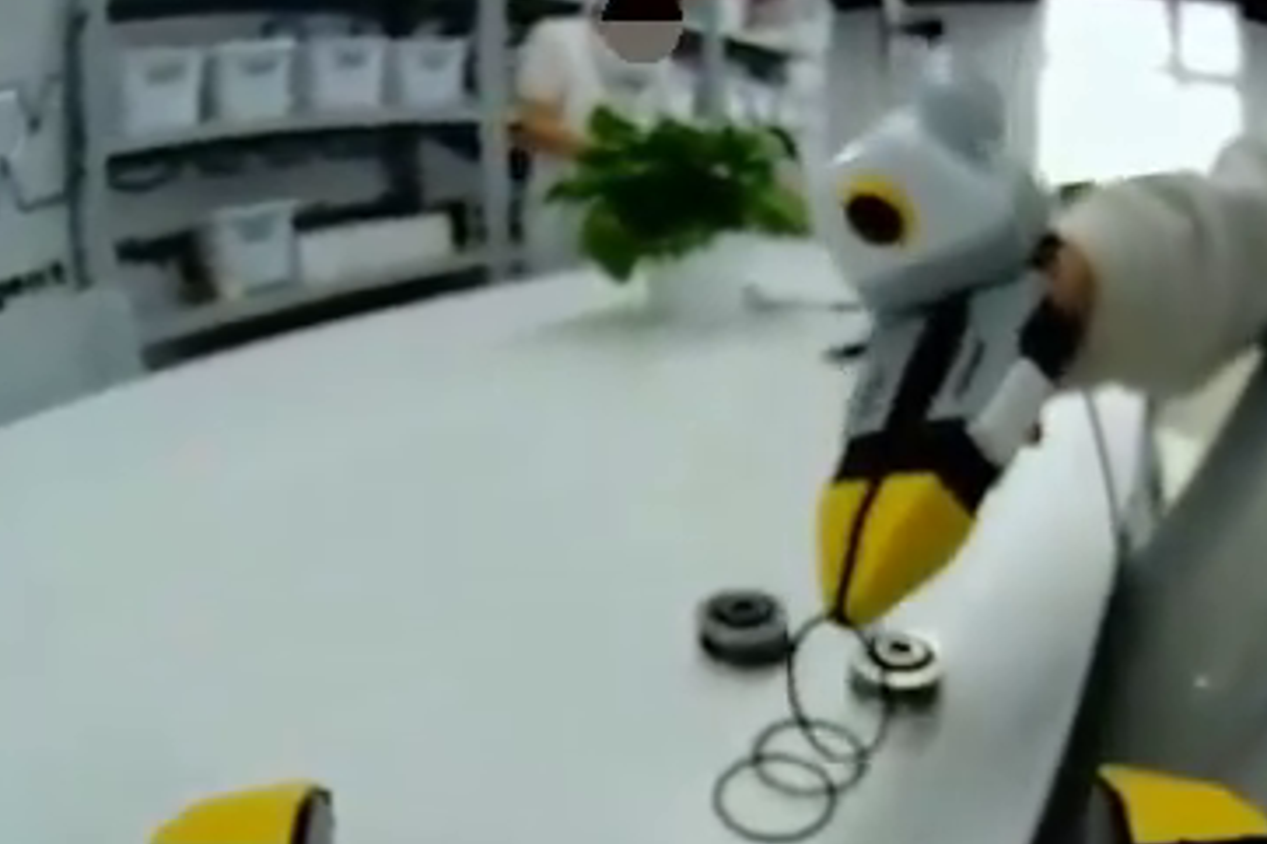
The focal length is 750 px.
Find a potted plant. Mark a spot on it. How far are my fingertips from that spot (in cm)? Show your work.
Where the fingertips would meet: pixel (718, 793), depth: about 11.6 cm
Potted plant: pixel (663, 190), depth: about 91.9 cm
Ahead = object depth - fingertip depth = 91.9 - 11.6 = 80.3 cm
Right of the fingertips: about -4.7 cm
Down from the fingertips: about -38.4 cm
Straight-line distance = sqrt(ahead^2 + right^2 + down^2) = sqrt(80.3^2 + (-4.7)^2 + (-38.4)^2) = 89.1 cm
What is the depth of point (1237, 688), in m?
0.211
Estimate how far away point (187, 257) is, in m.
2.153
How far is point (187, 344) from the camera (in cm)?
219.3
